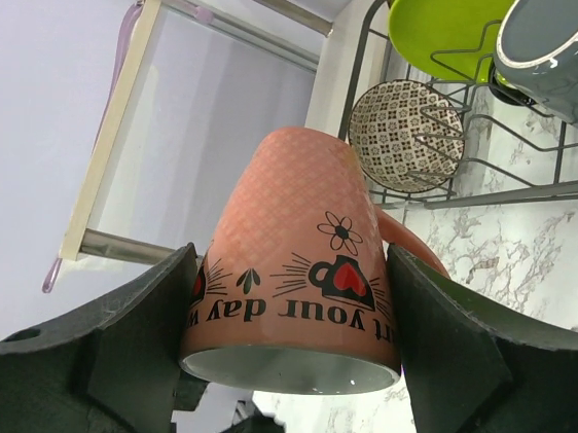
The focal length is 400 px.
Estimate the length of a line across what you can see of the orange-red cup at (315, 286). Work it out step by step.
Real size ≈ 8.6 cm
Edges: (264, 390), (365, 185)
Size in the image = √((365 - 264)² + (390 - 185)²) = 229 px
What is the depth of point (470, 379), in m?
0.078
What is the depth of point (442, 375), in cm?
9.3
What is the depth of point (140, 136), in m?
0.748
